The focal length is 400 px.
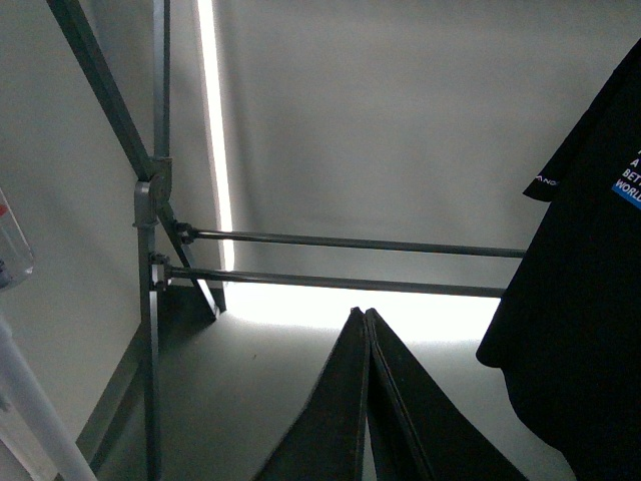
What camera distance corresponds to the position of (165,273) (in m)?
0.953

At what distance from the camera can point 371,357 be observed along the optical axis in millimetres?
81

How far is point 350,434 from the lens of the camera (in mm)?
61

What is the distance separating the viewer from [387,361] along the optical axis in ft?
0.256

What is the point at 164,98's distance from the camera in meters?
0.882

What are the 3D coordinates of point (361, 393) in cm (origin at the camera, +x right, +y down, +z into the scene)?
(0.7, 2.6, 7.0)

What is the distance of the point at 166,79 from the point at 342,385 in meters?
0.954

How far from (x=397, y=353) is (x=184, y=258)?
1.164 metres

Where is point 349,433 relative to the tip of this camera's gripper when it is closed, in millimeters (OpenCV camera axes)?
(-6, 11, -40)

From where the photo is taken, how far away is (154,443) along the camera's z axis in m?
1.092

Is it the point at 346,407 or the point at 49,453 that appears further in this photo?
the point at 49,453

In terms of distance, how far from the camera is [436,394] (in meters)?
0.070

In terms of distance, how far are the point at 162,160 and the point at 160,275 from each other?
0.271 meters

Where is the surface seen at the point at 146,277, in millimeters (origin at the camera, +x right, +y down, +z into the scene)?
(-405, 72, 931)

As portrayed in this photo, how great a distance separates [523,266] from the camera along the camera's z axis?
0.747 metres

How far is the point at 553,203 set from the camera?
0.703 m

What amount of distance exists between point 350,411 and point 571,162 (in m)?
0.796

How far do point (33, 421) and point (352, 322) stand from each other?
0.719 metres

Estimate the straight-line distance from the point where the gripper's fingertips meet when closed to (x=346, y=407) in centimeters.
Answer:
3.7

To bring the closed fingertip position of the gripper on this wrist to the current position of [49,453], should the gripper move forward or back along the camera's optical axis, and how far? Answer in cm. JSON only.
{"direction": "forward", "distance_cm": 54.5}

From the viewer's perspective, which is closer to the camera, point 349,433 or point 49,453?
point 349,433

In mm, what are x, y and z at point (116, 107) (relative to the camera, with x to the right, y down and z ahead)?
(-354, -241, 690)
